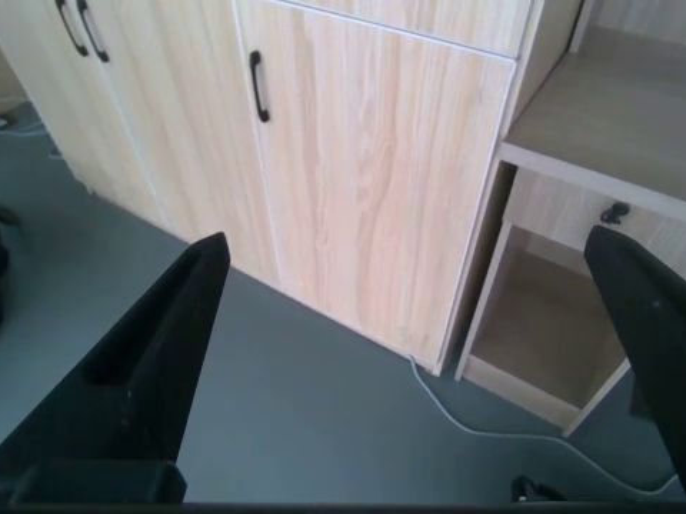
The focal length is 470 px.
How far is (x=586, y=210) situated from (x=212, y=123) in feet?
2.18

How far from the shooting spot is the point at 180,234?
4.219ft

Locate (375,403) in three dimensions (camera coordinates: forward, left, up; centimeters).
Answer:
(105.9, -7.3, -33.3)

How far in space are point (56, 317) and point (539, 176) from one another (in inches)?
47.58

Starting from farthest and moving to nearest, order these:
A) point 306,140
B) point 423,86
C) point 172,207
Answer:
1. point 172,207
2. point 306,140
3. point 423,86

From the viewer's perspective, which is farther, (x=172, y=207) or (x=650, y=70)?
(x=172, y=207)

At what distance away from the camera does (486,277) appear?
814 millimetres

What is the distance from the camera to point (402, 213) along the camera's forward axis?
0.79 m

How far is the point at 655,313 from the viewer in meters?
0.10

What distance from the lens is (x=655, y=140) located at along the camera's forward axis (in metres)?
0.61

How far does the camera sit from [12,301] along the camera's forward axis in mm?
1280

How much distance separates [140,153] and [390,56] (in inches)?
28.93

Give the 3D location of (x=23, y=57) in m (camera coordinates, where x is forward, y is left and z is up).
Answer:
(1.130, 0.743, 0.464)

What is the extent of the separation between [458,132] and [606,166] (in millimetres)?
192

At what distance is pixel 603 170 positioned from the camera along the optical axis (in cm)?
57.4

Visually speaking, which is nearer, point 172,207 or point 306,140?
point 306,140

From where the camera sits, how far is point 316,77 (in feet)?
2.30

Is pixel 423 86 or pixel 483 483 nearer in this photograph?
pixel 423 86

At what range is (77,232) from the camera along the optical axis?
142.7 cm

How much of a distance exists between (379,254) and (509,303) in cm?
39.4

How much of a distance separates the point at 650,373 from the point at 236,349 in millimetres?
1130

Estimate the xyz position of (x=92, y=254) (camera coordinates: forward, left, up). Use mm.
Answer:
(1368, 715, 5)

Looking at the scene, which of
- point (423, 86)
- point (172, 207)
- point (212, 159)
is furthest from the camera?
point (172, 207)
